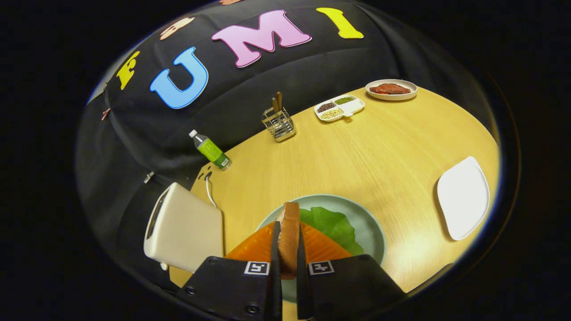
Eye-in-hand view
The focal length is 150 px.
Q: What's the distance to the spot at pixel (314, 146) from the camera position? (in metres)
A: Approximately 0.358 m.
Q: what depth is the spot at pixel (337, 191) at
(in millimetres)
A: About 235 mm.
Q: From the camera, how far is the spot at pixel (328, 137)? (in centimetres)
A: It's 35.8 cm away.
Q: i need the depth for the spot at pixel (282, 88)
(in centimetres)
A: Roughly 51.8 cm from the viewpoint.
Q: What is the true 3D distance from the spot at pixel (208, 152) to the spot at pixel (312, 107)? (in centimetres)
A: I get 44.3 cm.
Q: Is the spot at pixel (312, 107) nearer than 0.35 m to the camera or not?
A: Nope
